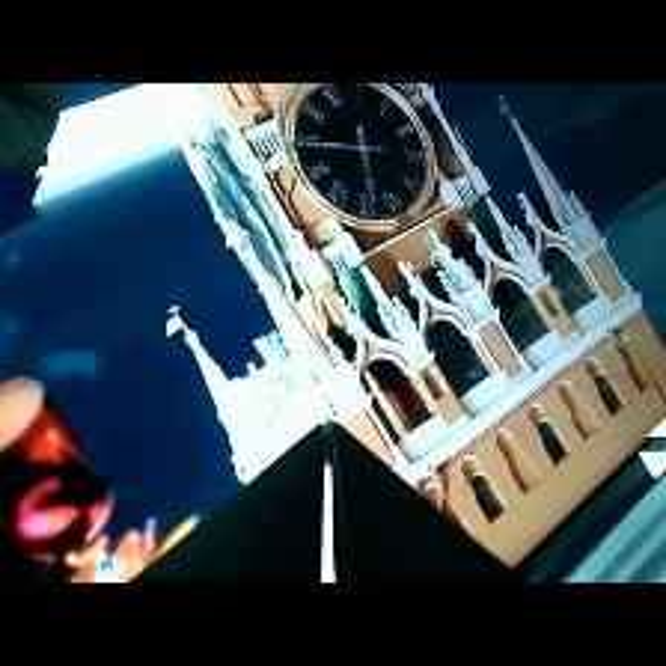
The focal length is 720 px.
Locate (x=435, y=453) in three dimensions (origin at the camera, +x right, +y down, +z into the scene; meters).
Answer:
(0.071, 0.062, 0.406)

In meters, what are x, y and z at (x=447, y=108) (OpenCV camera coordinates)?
(0.086, -0.149, 0.449)

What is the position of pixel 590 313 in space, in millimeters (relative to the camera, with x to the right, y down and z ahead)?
(185, -21, 473)

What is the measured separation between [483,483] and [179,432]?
7.18 inches

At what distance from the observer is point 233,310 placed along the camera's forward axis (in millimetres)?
368

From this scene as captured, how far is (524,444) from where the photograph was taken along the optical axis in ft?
1.426

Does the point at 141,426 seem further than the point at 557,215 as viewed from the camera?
No

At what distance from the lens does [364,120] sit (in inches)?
16.58

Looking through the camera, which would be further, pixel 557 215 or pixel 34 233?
pixel 557 215

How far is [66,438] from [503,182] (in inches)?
12.09

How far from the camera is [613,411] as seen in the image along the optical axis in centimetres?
47.0

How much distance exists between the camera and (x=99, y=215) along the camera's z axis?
1.139 feet

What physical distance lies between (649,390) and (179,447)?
0.326 m

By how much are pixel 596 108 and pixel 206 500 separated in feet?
1.261

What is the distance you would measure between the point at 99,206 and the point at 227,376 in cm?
10.4

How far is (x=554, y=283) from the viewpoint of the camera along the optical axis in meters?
0.463

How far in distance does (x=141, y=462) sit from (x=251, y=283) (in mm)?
107

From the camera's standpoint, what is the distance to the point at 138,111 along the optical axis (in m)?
0.365

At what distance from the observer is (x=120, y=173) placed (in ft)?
1.164

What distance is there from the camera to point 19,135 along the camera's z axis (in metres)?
0.334
